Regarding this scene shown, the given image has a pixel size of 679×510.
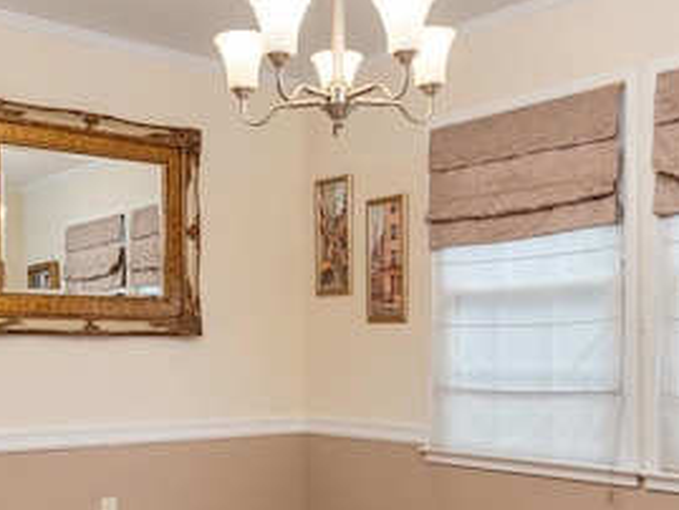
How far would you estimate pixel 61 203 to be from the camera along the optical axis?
4.03 m

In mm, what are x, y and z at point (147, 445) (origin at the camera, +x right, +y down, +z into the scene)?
(-865, 859, 4229)

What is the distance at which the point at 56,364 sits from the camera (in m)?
3.99

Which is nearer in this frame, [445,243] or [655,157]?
[655,157]

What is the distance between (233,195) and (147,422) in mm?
1162

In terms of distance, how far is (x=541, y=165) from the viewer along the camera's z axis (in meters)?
3.78

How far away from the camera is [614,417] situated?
3491 millimetres

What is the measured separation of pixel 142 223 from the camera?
429cm

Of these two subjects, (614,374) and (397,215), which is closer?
(614,374)

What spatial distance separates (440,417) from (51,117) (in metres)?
2.07

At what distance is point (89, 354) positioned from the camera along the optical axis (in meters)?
4.10

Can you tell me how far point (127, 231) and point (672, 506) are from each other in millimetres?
2467

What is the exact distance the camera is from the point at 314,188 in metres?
4.83

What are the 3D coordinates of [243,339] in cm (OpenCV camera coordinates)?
(-47, 41, 462)

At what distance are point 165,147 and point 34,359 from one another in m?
1.13

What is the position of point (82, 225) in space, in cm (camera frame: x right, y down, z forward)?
(-110, -12, 409)

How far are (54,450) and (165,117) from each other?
62.3 inches

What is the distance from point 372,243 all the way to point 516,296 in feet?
2.81

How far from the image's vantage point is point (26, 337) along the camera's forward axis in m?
3.91

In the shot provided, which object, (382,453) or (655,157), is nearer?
(655,157)

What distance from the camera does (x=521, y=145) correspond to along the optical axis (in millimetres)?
3871
